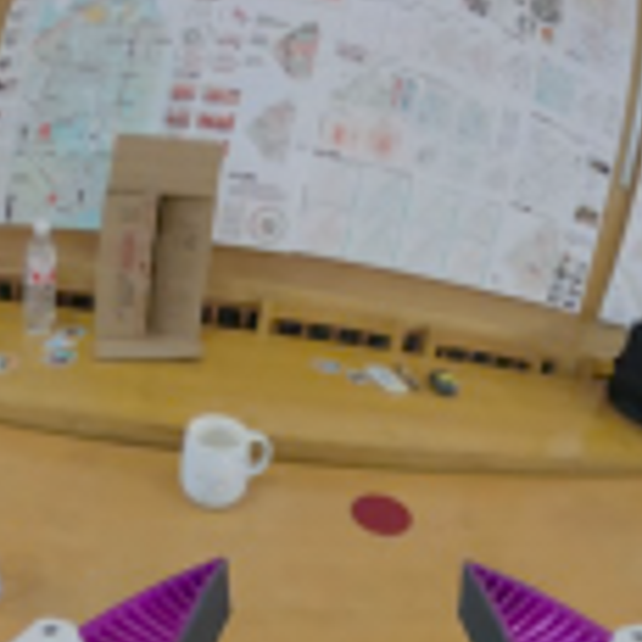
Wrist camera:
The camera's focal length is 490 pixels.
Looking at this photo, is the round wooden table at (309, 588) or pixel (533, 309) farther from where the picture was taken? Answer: pixel (533, 309)
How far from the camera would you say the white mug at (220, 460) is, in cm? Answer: 57.6
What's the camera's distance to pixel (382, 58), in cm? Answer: 101.1
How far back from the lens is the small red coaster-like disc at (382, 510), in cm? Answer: 66.8
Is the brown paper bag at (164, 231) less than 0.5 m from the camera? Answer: no
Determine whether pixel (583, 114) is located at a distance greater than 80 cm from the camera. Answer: yes
